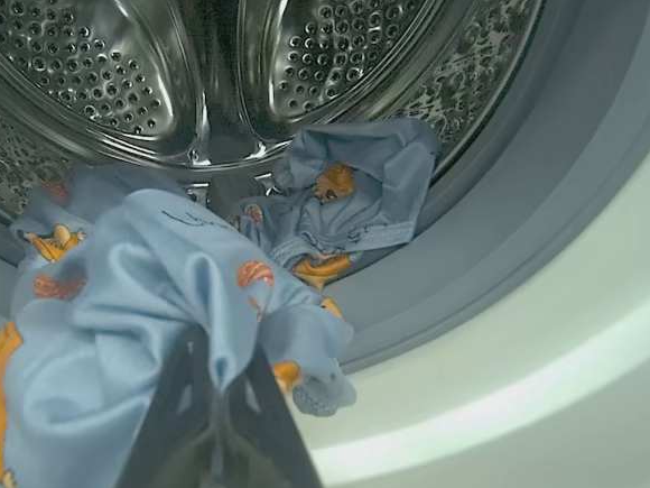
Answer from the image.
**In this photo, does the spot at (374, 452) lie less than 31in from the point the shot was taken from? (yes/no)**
Yes

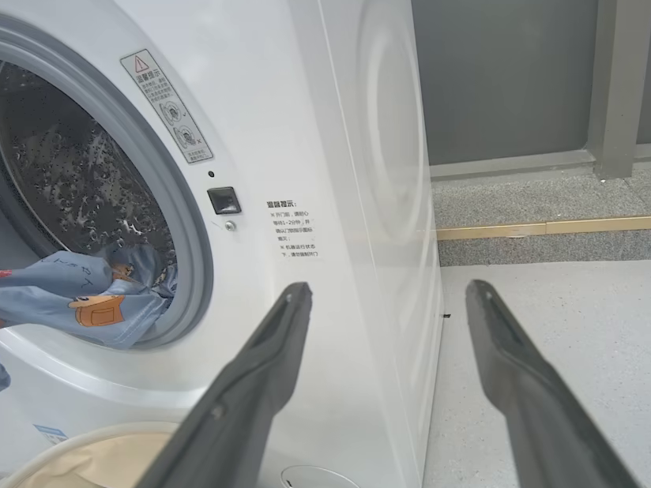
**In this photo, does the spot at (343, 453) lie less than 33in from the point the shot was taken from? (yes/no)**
Yes

